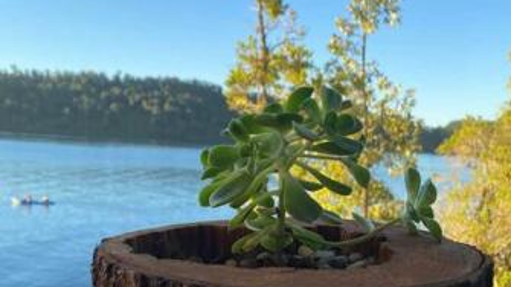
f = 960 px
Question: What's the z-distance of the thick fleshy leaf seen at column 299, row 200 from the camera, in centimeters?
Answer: The camera is 49.4 centimeters from the thick fleshy leaf seen at column 299, row 200.

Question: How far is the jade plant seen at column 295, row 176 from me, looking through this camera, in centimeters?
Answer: I'd say 49.9 centimeters.

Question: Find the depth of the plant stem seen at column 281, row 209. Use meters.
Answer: I'd say 0.504 meters.

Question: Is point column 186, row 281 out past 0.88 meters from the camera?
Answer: Nope

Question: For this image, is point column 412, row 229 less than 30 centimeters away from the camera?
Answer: Nope

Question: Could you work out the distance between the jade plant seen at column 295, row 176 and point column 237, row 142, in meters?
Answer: Around 0.037 meters.

